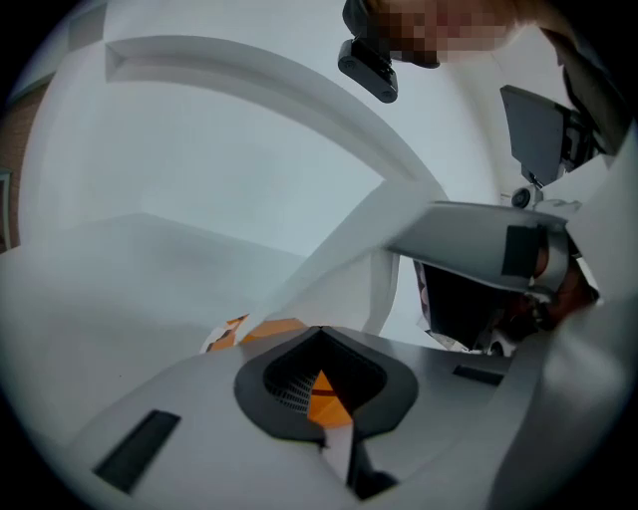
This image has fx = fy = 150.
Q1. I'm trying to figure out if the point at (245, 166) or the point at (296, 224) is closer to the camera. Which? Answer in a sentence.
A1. The point at (245, 166) is the nearer one.

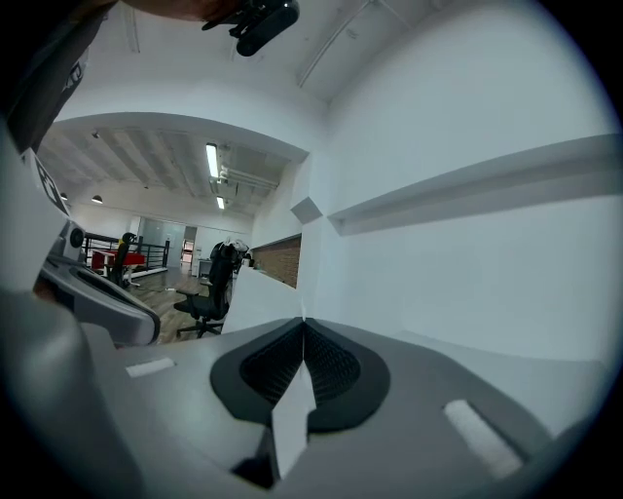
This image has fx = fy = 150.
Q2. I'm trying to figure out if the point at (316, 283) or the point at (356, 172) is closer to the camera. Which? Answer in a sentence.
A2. The point at (356, 172) is the nearer one.

